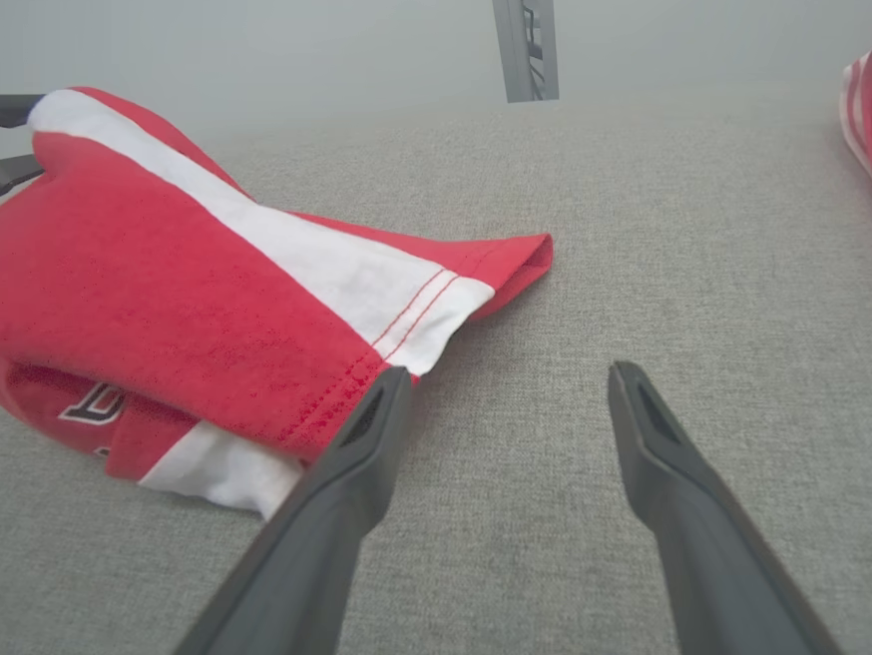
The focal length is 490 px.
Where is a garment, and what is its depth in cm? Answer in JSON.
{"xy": [186, 319], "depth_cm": 12.8}
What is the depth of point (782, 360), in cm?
15.3
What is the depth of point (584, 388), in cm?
15.7
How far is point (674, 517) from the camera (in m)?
0.07
